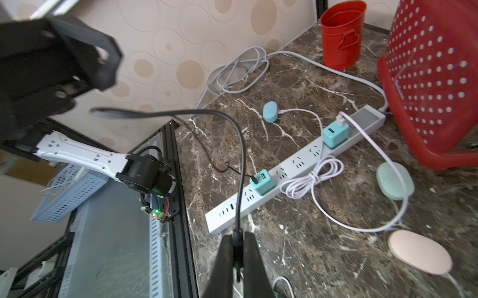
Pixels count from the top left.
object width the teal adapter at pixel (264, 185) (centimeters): 3.8
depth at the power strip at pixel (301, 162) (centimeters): 35.6
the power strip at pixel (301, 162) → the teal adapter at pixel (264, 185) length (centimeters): 9.6
